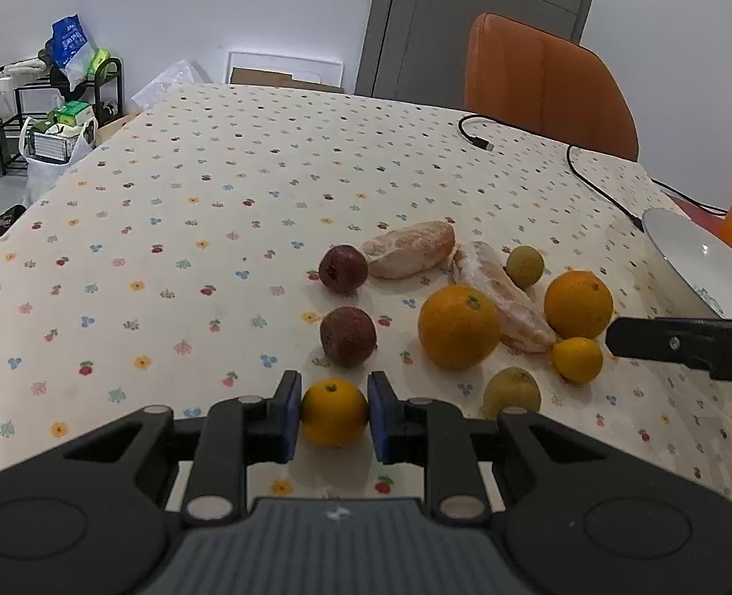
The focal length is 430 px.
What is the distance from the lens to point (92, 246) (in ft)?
0.684

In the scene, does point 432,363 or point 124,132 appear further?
point 124,132

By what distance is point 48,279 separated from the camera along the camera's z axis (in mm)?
182

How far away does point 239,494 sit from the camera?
0.064 meters

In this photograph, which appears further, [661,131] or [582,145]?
[661,131]

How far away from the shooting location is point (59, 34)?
3.567ft

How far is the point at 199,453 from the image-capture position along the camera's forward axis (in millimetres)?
75

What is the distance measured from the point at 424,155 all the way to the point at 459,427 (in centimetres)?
33.9

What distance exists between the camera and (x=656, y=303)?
0.944ft

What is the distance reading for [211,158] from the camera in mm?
309

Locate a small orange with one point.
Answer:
[334, 412]

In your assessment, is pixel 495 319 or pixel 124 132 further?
pixel 124 132

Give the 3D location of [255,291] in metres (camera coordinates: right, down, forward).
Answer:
(-0.055, -0.003, 0.212)

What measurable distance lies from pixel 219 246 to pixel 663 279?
0.314 m

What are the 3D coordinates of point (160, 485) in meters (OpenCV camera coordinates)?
(-0.042, 0.039, 0.076)

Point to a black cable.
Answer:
(579, 170)

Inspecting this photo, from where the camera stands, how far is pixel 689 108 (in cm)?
91.6

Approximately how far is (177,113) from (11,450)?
14.06 inches

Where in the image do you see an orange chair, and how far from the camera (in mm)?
[544, 77], 673 mm

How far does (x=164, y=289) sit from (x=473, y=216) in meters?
0.228

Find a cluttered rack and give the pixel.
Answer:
(46,112)

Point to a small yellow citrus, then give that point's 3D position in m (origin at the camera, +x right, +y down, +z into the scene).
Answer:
(579, 359), at (0.109, 0.032, 0.200)

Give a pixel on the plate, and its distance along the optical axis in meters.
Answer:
(689, 263), 0.343 meters
